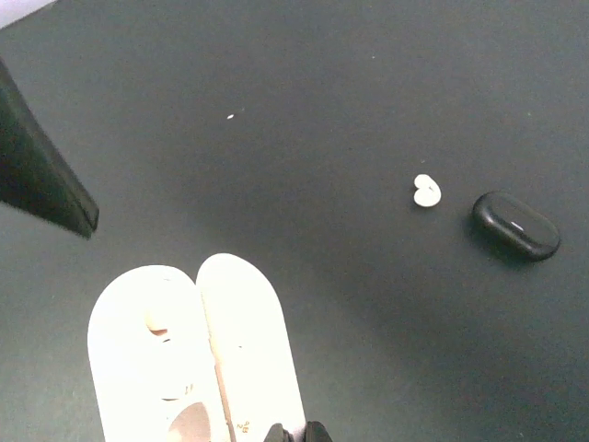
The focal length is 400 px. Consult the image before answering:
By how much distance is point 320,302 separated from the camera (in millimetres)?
306

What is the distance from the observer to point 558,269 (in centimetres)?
31.2

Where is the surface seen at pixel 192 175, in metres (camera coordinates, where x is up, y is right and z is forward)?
(0.041, -0.092, 0.357)

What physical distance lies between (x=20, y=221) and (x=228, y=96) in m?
0.22

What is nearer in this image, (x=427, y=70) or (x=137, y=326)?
(x=137, y=326)

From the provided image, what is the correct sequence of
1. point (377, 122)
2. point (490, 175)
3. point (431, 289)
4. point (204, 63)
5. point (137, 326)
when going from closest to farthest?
1. point (137, 326)
2. point (431, 289)
3. point (490, 175)
4. point (377, 122)
5. point (204, 63)

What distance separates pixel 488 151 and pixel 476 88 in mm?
73

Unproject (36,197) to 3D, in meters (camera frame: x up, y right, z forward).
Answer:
(0.008, -0.092, 0.140)

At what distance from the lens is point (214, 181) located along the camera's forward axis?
0.35 metres

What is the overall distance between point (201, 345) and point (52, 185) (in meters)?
0.08

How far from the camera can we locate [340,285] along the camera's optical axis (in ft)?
1.02

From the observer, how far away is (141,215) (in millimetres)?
341

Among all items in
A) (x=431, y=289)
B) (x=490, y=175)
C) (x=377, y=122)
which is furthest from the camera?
(x=377, y=122)

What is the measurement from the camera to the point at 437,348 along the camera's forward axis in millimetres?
290

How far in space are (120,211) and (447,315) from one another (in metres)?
0.28

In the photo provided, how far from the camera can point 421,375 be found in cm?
28.3

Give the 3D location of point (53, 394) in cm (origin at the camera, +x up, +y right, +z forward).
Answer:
(-12.6, -17.5, 28.3)

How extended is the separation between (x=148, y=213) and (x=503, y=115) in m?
0.34

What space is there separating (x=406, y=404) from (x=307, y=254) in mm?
129

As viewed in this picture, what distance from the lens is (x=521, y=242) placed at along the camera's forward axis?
0.984 ft

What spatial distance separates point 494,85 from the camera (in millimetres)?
390

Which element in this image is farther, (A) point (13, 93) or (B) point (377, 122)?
(B) point (377, 122)

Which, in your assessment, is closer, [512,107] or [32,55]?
[512,107]
